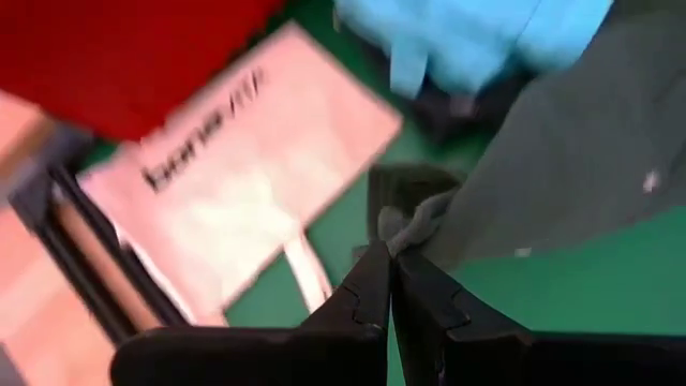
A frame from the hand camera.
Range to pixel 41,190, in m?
Maybe 0.351 m.
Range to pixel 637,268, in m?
Maybe 0.302 m.
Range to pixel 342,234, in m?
Maybe 0.328 m.
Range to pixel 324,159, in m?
Maybe 0.337 m.
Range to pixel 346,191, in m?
Maybe 0.333 m.
